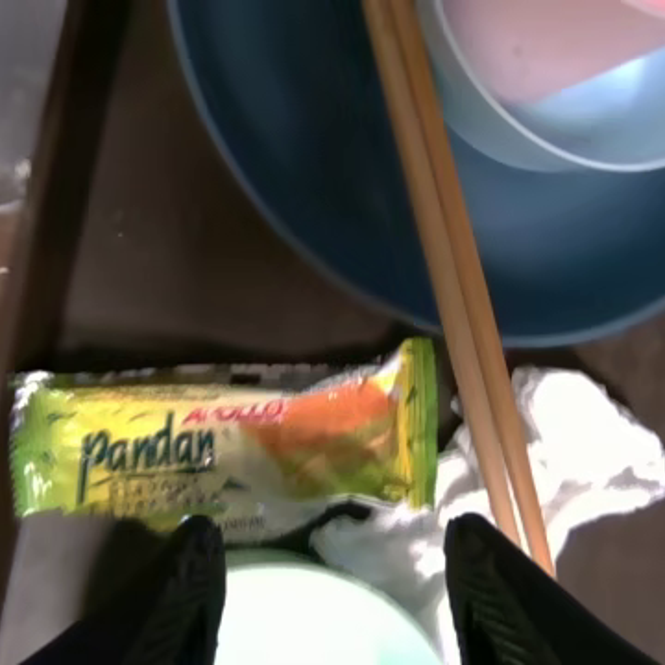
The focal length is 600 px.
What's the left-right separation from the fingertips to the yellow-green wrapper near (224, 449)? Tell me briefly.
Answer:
Measured left/right from the fingertips, the yellow-green wrapper near (224, 449) sits 33 millimeters to the left.
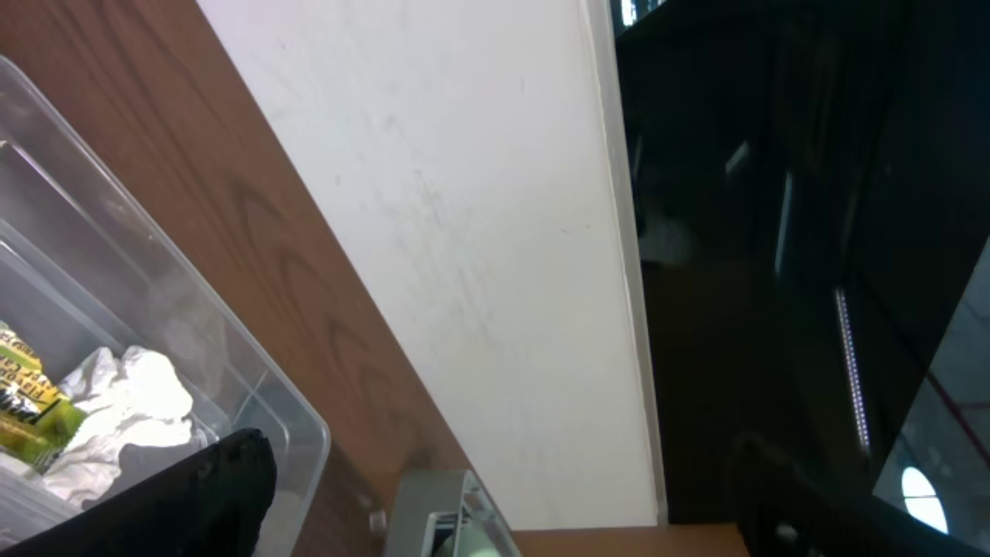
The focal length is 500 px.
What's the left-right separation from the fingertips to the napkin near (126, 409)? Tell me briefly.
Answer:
Measured left/right from the fingertips, the napkin near (126, 409) sits 242 millimeters to the left.
